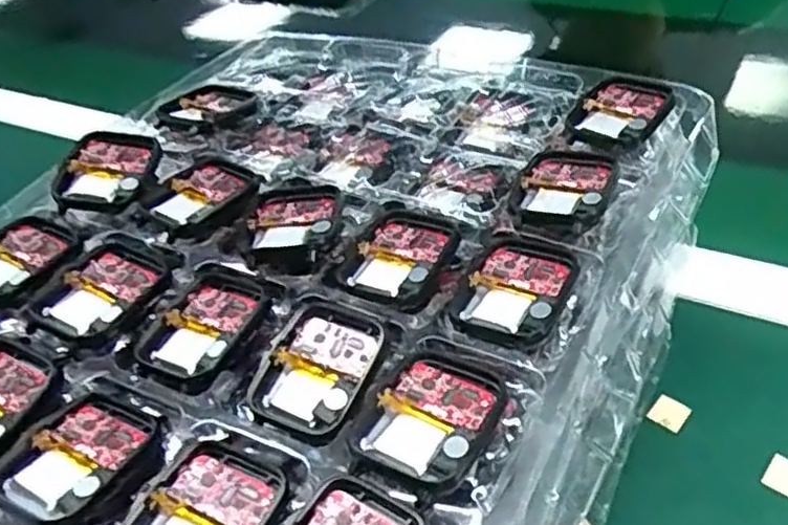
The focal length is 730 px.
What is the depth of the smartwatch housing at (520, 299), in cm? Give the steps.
Opposite edges: (536, 242), (493, 343)
Real size ≈ 3.9 cm
Size in pixels = √((536 - 493)² + (343 - 242)²) = 110 px
Depth = focal length · real size / size in pixels = 730 · 3.9 / 110 = 25.9 cm
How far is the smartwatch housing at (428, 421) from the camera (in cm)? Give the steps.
Opposite edges: (450, 352), (398, 474)
Real size ≈ 4.0 cm
Size in pixels = √((450 - 398)² + (474 - 352)²) = 133 px
Depth = focal length · real size / size in pixels = 730 · 4.0 / 133 = 22.0 cm
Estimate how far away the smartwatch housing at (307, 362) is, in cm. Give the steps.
Opposite edges: (353, 310), (284, 427)
Real size ≈ 4.5 cm
Size in pixels = √((353 - 284)² + (427 - 310)²) = 136 px
Depth = focal length · real size / size in pixels = 730 · 4.5 / 136 = 24.2 cm
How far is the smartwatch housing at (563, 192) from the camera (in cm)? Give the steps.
Opposite edges: (515, 190), (613, 190)
Real size ≈ 3.9 cm
Size in pixels = 613 - 515 = 98 px
Depth = focal length · real size / size in pixels = 730 · 3.9 / 98 = 29.1 cm
